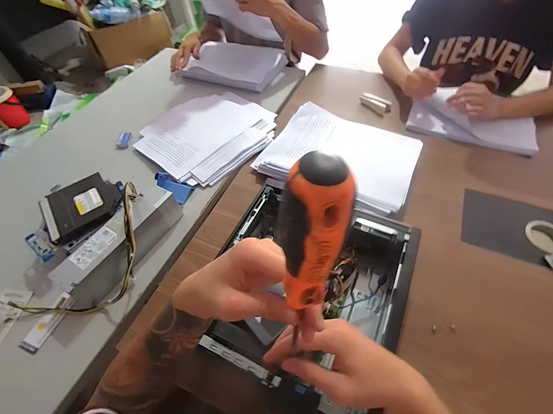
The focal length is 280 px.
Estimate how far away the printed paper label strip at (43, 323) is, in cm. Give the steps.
Endpoints: (70, 296), (25, 351)
Actual size ≈ 13.0 cm
Size in pixels = sqrt((70 - 25)^2 + (351 - 296)^2) = 71 px
Distance from the camera = focal length * actual size / size in pixels = 280 * 13.0 / 71 = 51.3 cm
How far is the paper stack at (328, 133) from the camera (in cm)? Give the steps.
Endpoints: (263, 150), (406, 198)
Actual size ≈ 34.5 cm
Size in pixels = sqrt((406 - 263)^2 + (198 - 150)^2) = 151 px
Distance from the camera = focal length * actual size / size in pixels = 280 * 34.5 / 151 = 64.0 cm
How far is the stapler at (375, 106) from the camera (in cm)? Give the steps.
Endpoints: (359, 97), (391, 111)
Actual size ≈ 9.9 cm
Size in pixels = sqrt((391 - 359)^2 + (111 - 97)^2) = 35 px
Distance from the camera = focal length * actual size / size in pixels = 280 * 9.9 / 35 = 79.2 cm
